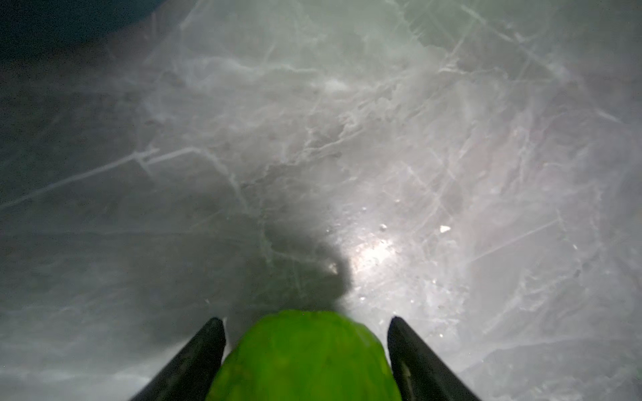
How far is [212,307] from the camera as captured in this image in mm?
104

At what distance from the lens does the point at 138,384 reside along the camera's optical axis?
102 millimetres

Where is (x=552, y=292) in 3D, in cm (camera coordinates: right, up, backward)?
(15.9, -5.5, -14.6)

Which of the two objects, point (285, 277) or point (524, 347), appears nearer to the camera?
point (285, 277)

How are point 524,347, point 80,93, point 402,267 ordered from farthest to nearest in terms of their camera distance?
point 524,347, point 402,267, point 80,93

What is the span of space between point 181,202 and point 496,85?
0.165m

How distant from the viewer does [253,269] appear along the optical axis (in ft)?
0.345

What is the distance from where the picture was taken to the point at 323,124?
0.102 m

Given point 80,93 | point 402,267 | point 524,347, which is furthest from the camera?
point 524,347

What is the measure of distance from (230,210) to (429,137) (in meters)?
0.103

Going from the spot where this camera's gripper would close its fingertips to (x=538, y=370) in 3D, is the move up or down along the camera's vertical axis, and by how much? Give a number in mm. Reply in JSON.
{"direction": "down", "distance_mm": 58}

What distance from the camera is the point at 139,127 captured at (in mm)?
89

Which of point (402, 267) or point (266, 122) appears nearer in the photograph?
point (266, 122)

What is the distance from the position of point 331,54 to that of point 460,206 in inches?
3.92

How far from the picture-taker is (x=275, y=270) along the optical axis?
0.352 feet

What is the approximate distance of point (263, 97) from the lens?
9.6 centimetres

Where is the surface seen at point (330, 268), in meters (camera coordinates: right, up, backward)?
(0.010, -0.031, -0.113)

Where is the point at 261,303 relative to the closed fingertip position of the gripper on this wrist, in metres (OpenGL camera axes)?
(-0.024, 0.005, -0.013)

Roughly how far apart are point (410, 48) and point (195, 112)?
3.98 inches

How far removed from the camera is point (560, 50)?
123mm

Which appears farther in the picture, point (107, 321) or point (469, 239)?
point (469, 239)

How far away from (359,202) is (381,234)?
2.0cm

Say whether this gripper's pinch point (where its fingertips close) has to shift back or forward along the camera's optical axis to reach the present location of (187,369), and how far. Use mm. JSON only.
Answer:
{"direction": "back", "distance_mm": 22}

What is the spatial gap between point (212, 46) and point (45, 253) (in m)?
0.101

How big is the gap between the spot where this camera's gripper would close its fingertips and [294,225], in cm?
4.2

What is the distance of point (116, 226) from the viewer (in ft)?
0.301

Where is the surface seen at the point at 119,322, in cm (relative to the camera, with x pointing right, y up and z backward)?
(-8.3, -4.9, -9.7)
